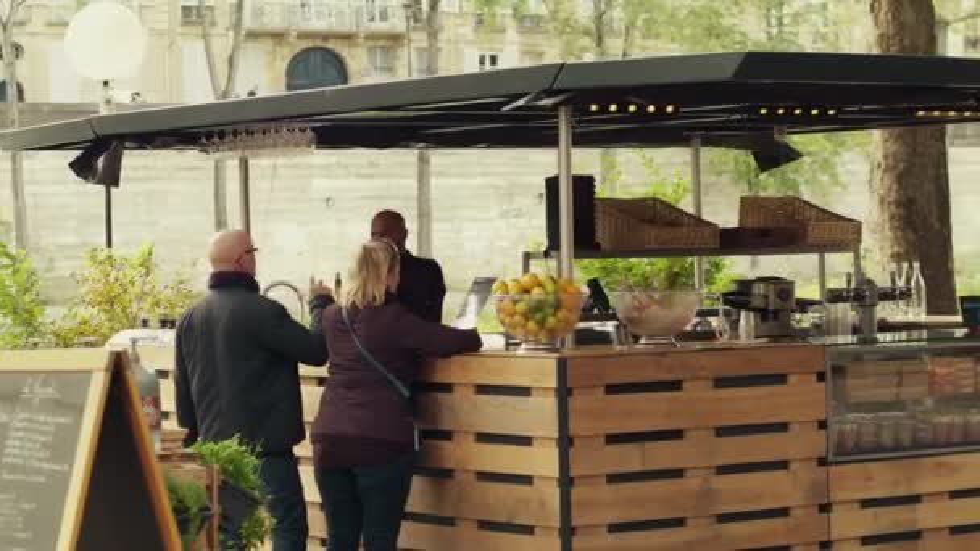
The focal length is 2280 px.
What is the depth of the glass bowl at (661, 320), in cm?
968.8
